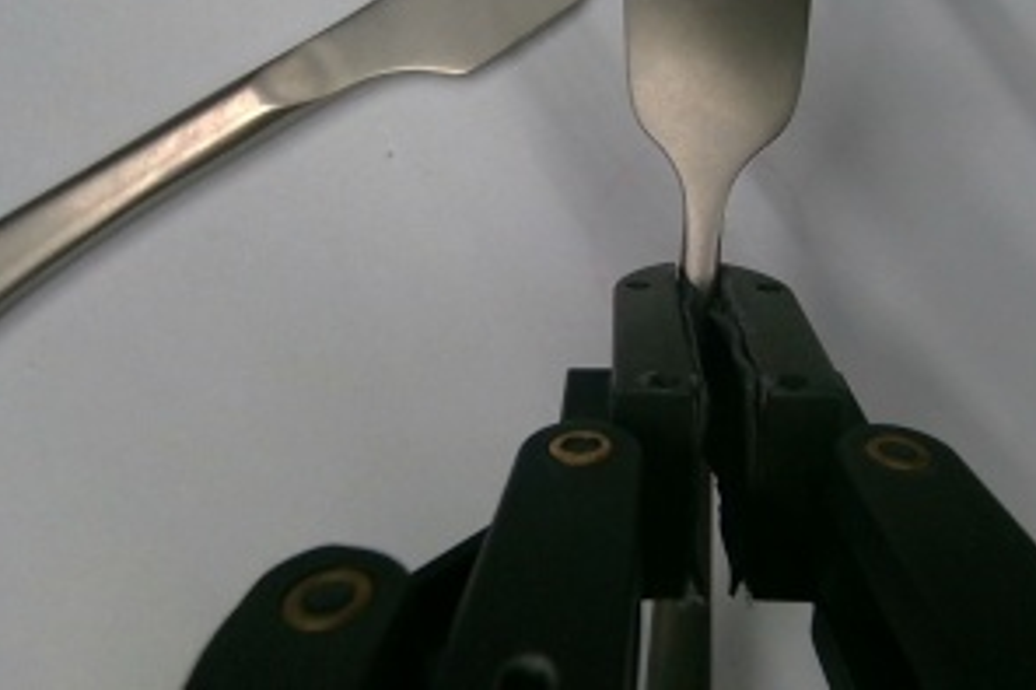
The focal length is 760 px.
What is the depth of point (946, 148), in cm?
13.8
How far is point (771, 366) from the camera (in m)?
0.078
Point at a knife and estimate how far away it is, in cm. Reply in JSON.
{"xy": [474, 5], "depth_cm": 14.3}
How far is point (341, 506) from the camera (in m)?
0.140
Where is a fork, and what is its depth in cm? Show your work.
Location: (715, 15)
Edges: (631, 73), (799, 73)
Size in pixels = 799 - 631 = 168 px
Actual size: about 1.9 cm
Distance = focal length * actual size / size in pixels = 760 * 1.9 / 168 = 8.6 cm
